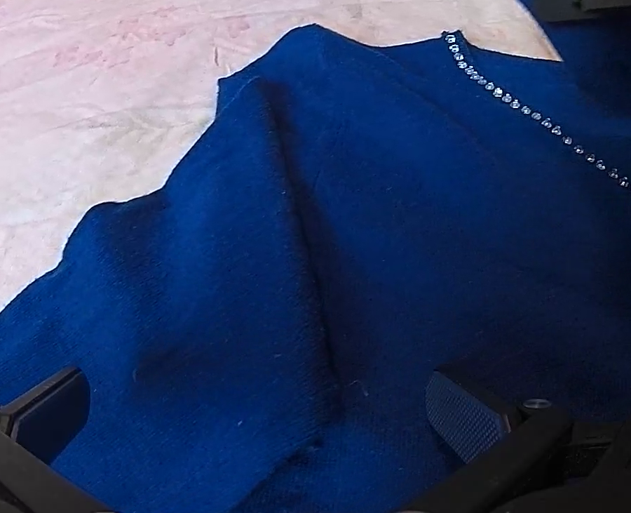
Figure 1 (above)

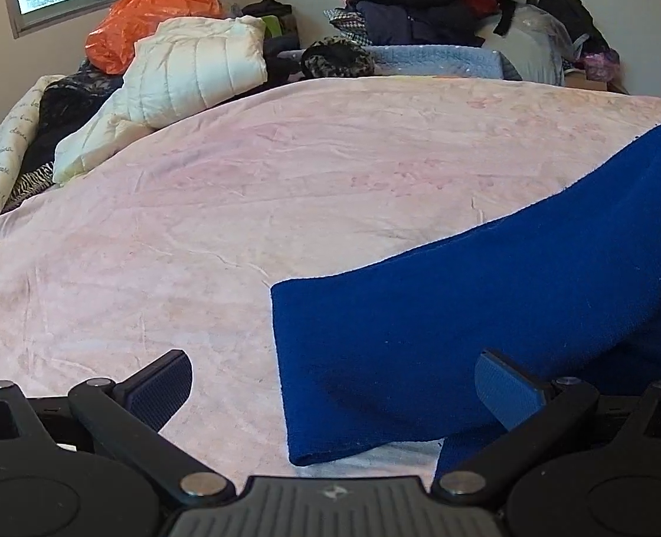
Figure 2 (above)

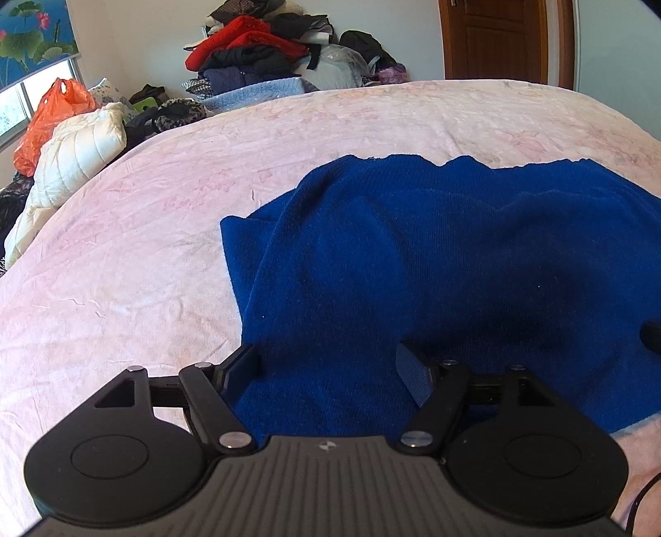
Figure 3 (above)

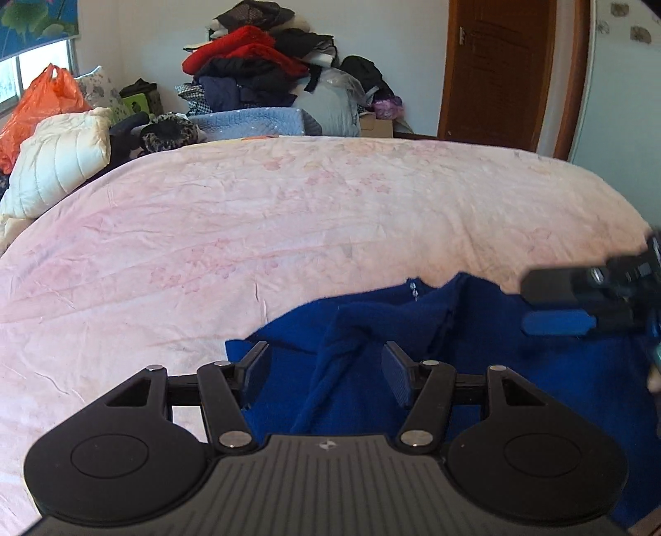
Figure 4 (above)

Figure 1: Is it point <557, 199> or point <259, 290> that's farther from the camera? Point <557, 199> is the farther one.
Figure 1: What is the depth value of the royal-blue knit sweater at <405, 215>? Around 20.7cm.
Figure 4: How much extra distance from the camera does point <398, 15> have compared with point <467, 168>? Something like 105.7cm.
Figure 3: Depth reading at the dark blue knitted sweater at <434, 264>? 15.8cm.
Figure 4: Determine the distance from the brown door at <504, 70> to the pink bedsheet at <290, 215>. Approximately 239.3cm.
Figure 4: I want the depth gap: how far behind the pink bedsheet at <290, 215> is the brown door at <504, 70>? Close to 128.9cm.
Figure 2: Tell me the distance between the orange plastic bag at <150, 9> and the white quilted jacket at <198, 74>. Looks like 39.1cm.
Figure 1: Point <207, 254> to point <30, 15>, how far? About 36.1cm, straight-line.
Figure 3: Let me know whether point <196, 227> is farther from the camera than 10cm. Yes.
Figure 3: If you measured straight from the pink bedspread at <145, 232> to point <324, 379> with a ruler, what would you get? Just about 27.9cm.
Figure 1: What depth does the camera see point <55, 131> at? 26.6cm from the camera.
